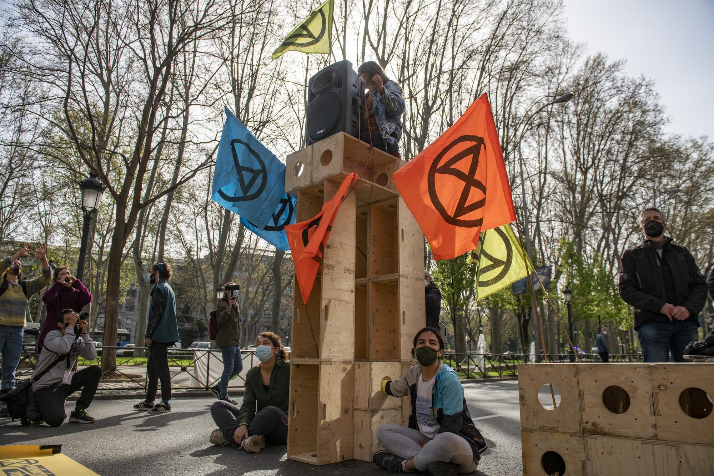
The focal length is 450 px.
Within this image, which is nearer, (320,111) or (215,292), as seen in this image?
(320,111)

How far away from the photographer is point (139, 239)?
71.4 feet

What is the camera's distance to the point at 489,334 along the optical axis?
217ft

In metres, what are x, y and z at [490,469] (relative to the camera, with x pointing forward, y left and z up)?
(3.82, -1.12, -1.94)

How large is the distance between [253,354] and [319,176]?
25.3 feet

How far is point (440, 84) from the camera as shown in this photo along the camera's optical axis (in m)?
17.8

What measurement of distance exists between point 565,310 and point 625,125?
61.0ft

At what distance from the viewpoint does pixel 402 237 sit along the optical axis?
4668 millimetres

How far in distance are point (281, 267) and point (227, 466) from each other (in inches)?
1432

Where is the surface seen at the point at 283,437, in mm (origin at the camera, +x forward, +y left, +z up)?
(4633, 751, -2030)

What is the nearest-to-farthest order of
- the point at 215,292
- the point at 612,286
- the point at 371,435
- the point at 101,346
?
1. the point at 371,435
2. the point at 101,346
3. the point at 215,292
4. the point at 612,286

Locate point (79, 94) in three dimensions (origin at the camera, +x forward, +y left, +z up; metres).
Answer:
(12.38, 7.55, 3.90)

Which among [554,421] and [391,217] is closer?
[554,421]

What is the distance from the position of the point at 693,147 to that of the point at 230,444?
34.1m

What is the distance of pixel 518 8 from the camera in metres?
18.2

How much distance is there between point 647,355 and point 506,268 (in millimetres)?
2020

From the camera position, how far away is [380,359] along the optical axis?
15.8 feet

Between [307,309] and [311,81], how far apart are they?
2677mm

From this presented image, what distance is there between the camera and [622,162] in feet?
92.7

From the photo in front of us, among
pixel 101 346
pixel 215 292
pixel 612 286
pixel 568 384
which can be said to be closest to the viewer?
pixel 568 384

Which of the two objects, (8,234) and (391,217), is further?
(8,234)

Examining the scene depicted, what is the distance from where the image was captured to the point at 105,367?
1064 cm

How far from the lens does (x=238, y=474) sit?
3475 millimetres
